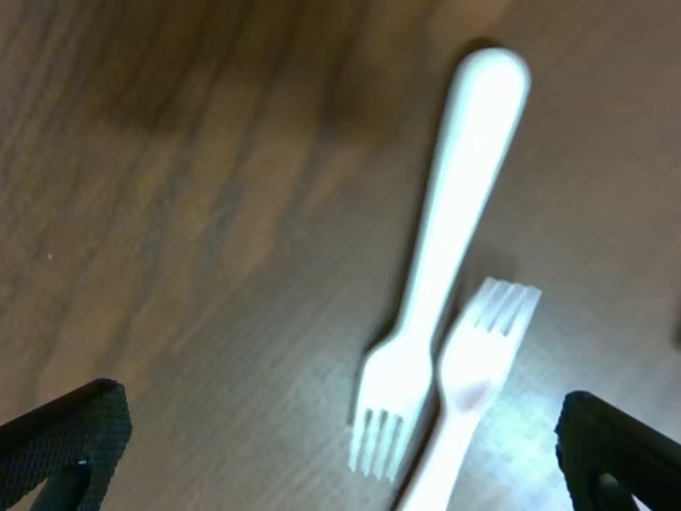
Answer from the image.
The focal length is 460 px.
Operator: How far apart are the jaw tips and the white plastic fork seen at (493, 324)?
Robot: About 4.0 in
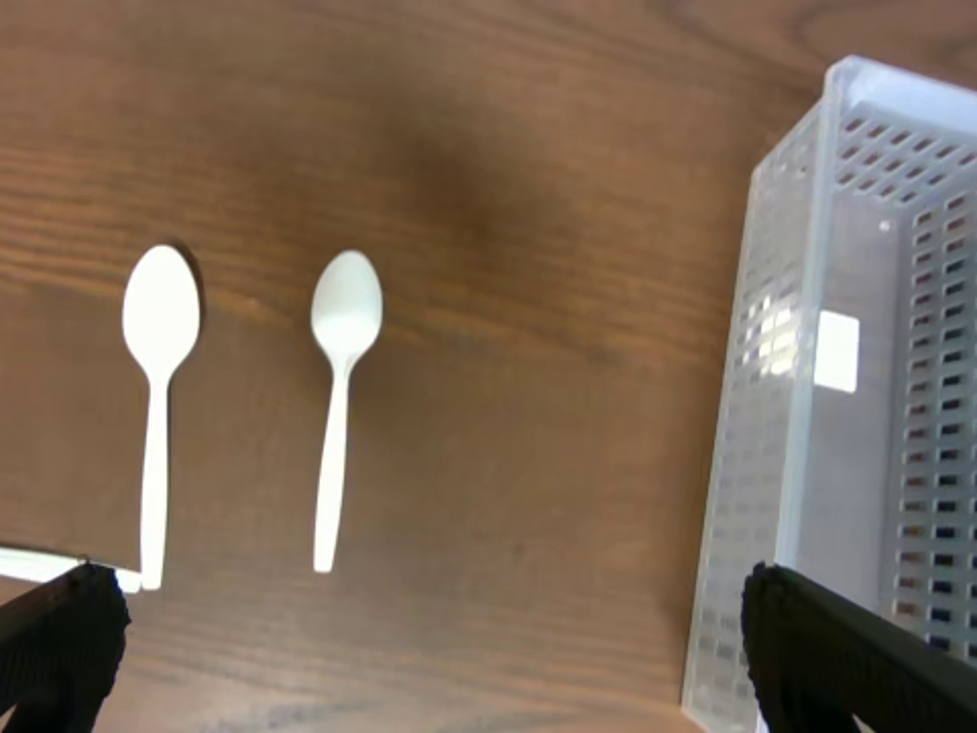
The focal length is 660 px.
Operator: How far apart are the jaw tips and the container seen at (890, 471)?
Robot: About 14.9 in
